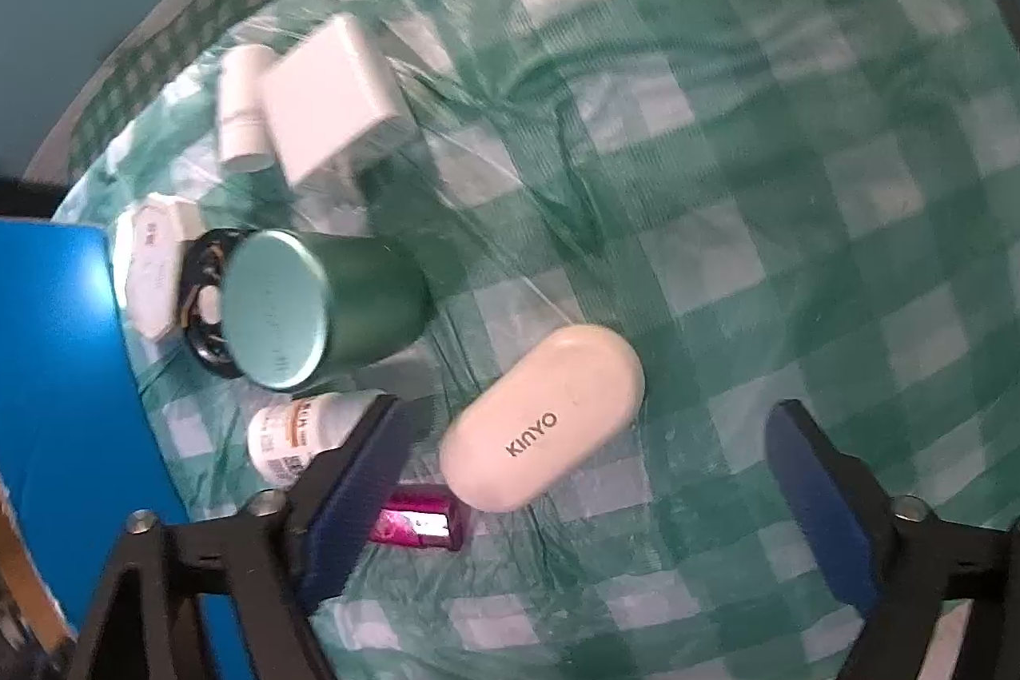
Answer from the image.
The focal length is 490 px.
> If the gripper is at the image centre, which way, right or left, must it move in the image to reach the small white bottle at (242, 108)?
Left.
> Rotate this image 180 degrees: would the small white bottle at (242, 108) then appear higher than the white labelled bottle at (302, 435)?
No.
